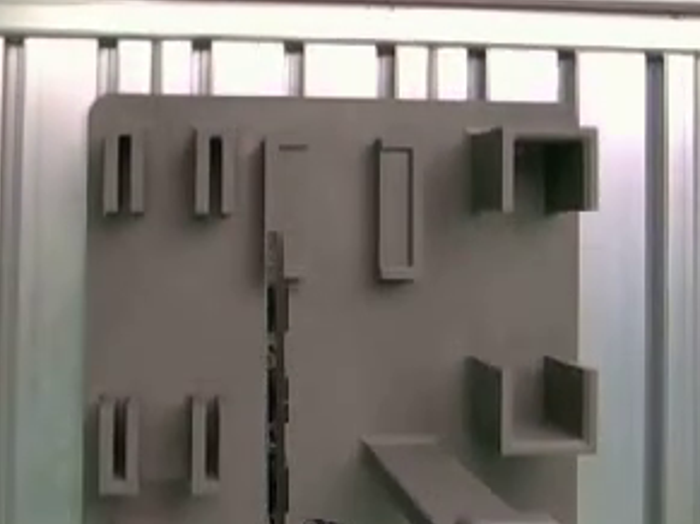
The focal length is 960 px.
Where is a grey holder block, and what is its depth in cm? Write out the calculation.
Position in the image: (535, 412)
Opposite edges: (477, 407), (597, 407)
Size in pixels = 597 - 477 = 120 px
Actual size ≈ 4.5 cm
Depth = focal length × actual size / size in pixels = 960 × 4.5 / 120 = 36.0 cm
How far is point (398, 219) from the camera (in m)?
0.39
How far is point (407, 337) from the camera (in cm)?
39.8
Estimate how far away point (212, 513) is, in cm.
39.3
